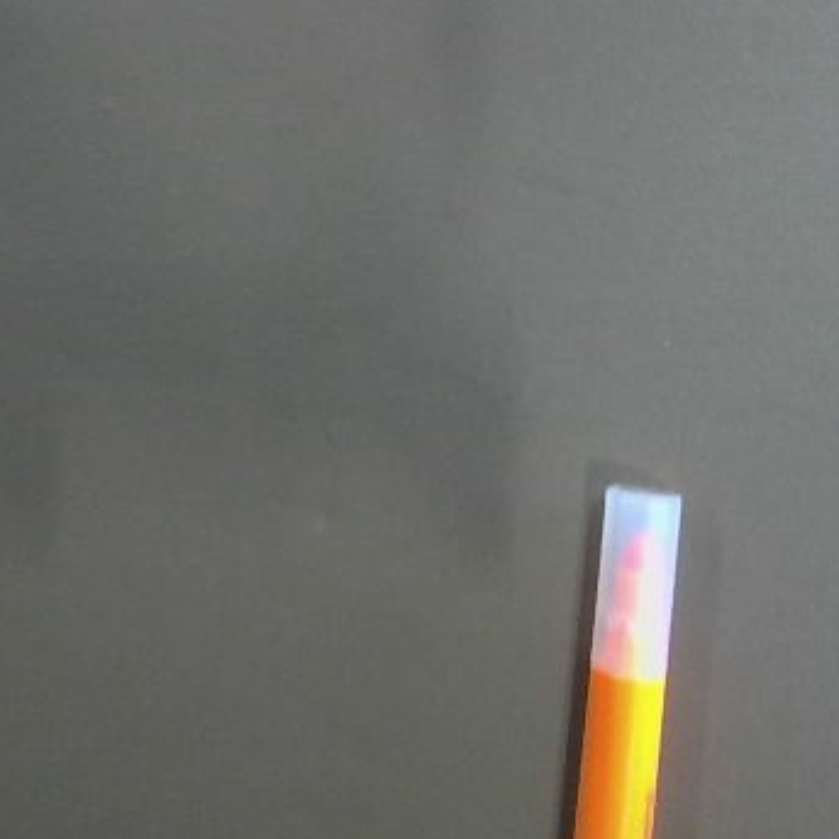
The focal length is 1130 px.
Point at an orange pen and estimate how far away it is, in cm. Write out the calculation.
Position in the image: (630, 659)
Endpoints: (590, 672), (665, 678)
Apparent size = sqrt((665 - 590)^2 + (678 - 672)^2) = 75 px
Real size: about 1.5 cm
Distance = focal length * real size / apparent size = 1130 * 1.5 / 75 = 22.6 cm
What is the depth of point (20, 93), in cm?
25.3
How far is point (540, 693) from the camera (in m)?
0.24
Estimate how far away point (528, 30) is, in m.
0.25
